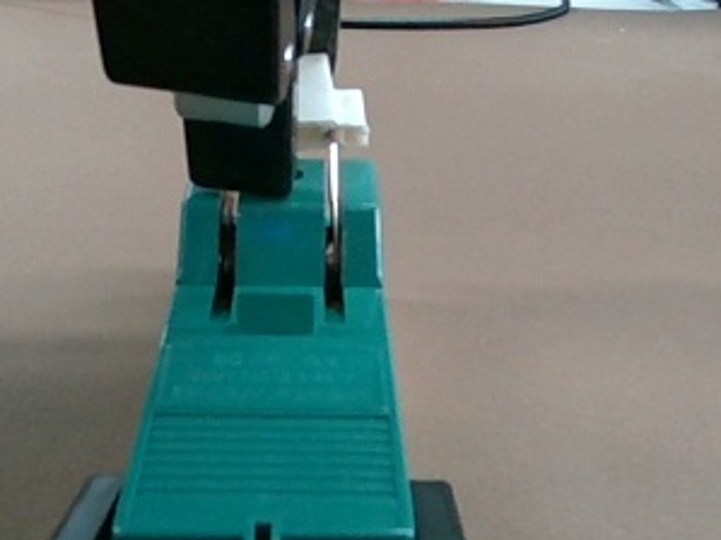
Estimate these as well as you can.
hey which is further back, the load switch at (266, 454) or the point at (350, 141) The point at (350, 141) is more distant.
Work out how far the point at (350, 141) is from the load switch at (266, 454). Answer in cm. About 9.0 centimetres, straight-line.
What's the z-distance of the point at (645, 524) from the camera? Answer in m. 0.180 metres from the camera.
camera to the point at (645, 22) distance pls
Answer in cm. 57.9 centimetres, roughly.
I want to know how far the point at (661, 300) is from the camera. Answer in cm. I'd say 25.9 centimetres.
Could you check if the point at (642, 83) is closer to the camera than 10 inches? Nope.
